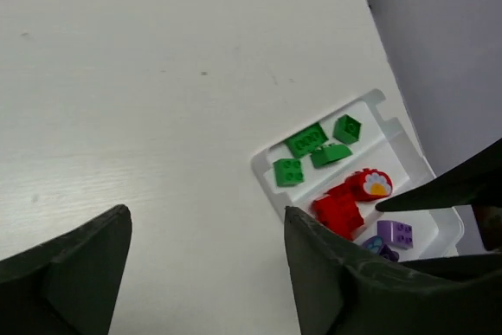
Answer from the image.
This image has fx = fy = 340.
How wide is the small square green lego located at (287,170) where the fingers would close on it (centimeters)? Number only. 3.6
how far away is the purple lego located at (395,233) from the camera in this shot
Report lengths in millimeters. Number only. 483
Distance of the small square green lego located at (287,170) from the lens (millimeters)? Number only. 436
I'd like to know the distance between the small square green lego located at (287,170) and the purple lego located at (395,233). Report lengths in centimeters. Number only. 19.3
